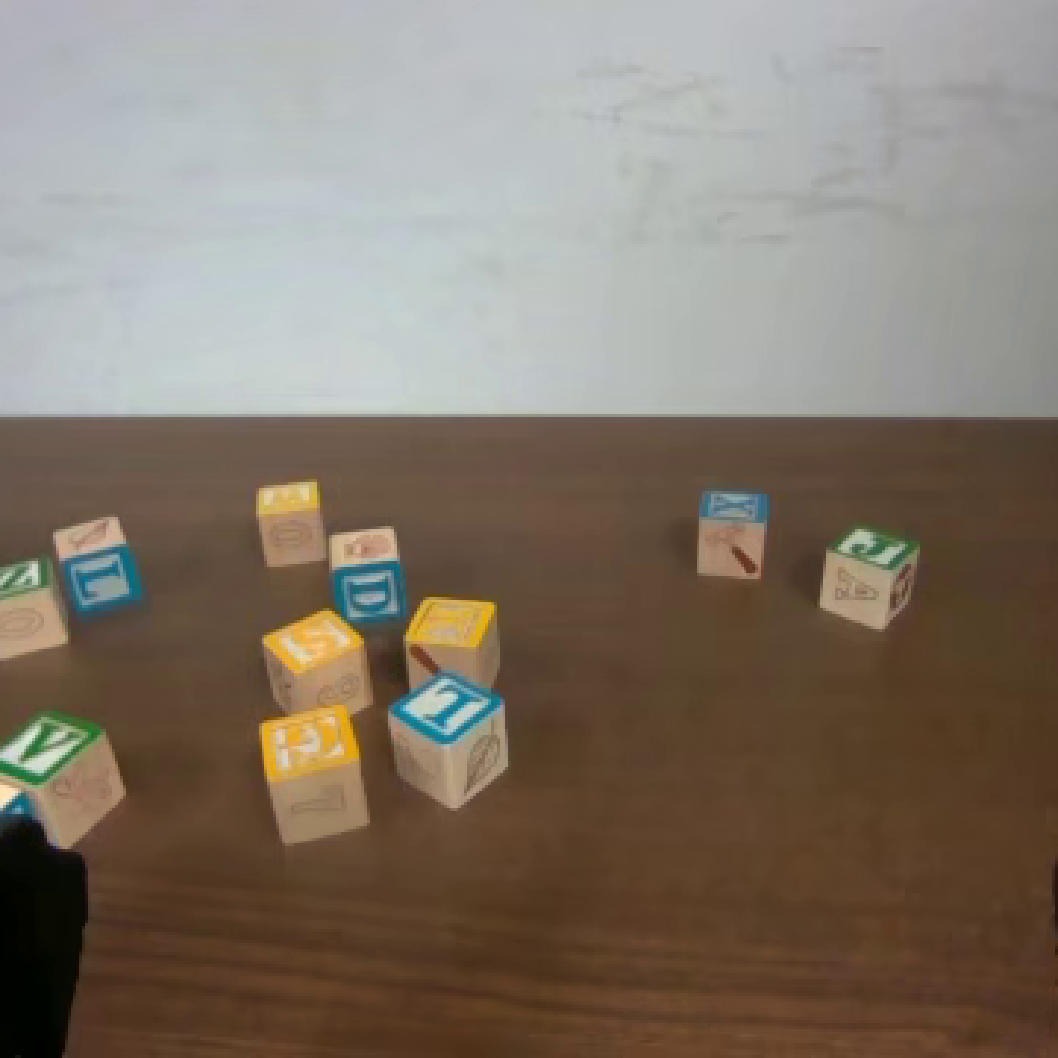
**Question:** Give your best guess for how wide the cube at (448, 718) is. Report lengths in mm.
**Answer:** 44 millimetres.

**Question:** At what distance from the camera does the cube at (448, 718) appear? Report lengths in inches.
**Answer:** 12.8 inches.

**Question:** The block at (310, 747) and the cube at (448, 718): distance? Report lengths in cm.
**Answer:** 4.7 centimetres.

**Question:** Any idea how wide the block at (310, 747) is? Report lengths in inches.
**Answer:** 1.2 inches.

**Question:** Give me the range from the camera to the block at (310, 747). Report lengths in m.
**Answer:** 0.316 metres.

